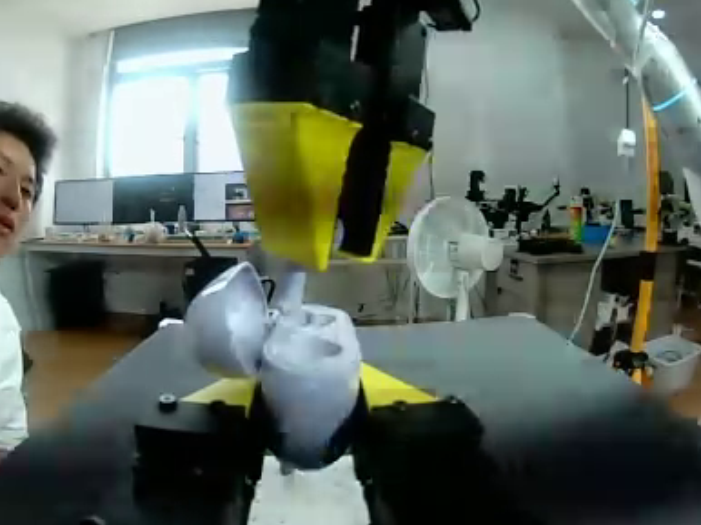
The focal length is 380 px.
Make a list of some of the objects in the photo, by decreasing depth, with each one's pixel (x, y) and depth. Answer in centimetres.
1. computer monitor: [77, 202]; 251.4 cm
2. computer monitor: [160, 197]; 250.8 cm
3. computer monitor: [218, 197]; 250.6 cm
4. blue container: [592, 235]; 154.3 cm
5. white electric fan: [449, 247]; 113.1 cm

